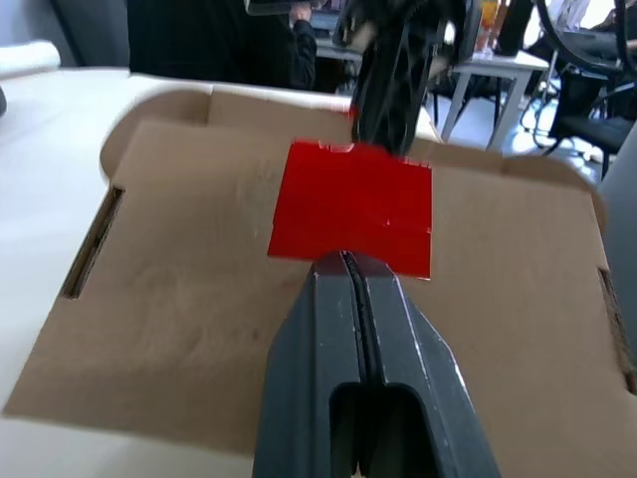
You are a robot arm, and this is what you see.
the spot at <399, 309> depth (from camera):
6.9 cm.
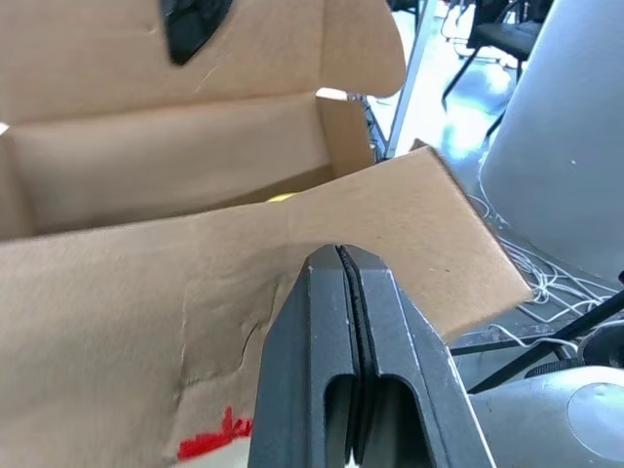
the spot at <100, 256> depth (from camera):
10.5 cm.
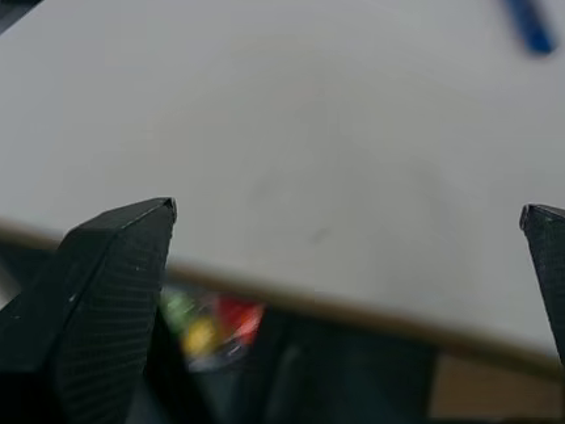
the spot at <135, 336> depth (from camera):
8.1 cm.
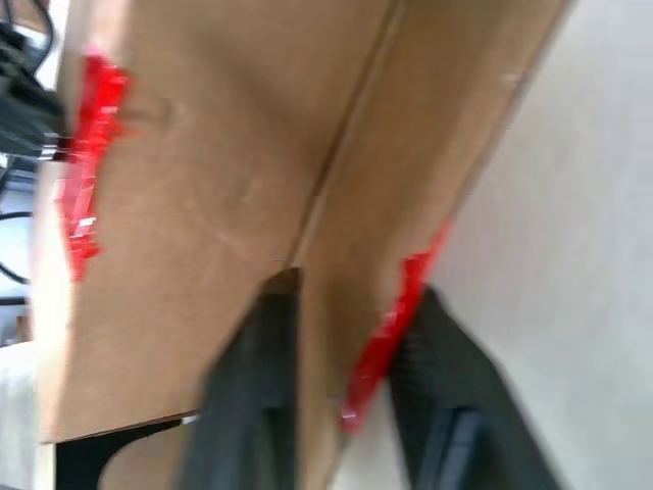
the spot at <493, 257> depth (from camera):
8.9 cm.
